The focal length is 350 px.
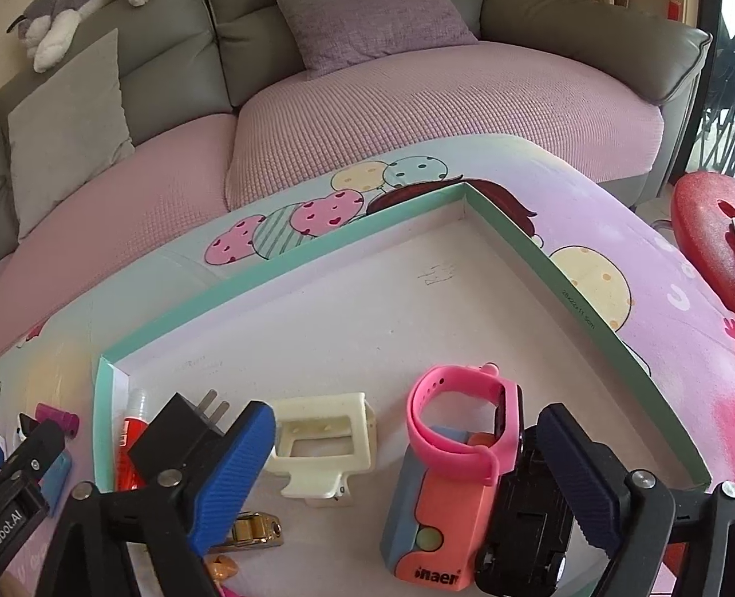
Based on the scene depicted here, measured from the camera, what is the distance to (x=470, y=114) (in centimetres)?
40.3

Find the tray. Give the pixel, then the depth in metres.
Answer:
(283, 275), 0.222 metres

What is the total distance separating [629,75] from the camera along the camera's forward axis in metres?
0.445

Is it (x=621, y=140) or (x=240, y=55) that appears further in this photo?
(x=240, y=55)

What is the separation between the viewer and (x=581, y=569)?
99 mm

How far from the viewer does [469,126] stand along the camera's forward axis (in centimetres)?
39.6

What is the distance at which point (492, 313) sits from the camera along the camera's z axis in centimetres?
19.1

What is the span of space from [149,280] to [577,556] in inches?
14.84

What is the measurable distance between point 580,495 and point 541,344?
0.114 m

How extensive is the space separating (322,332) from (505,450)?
0.128m

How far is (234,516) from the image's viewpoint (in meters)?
0.075

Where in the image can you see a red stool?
[706, 223]

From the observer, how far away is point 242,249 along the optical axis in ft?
0.915

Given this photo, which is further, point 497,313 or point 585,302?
point 497,313

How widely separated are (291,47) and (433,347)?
803 mm

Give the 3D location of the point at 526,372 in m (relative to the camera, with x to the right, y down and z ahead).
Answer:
(0.081, 0.038, 0.165)

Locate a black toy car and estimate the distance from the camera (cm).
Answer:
[529, 526], 10.3 cm

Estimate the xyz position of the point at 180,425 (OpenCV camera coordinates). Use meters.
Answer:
(-0.101, 0.066, 0.160)

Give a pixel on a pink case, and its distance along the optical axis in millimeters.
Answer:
[437,521], 117 millimeters

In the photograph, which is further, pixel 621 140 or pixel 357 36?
pixel 357 36

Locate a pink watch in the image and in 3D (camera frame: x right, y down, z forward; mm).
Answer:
(454,418), at (41, 58, 160)

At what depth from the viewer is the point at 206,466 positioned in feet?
0.247
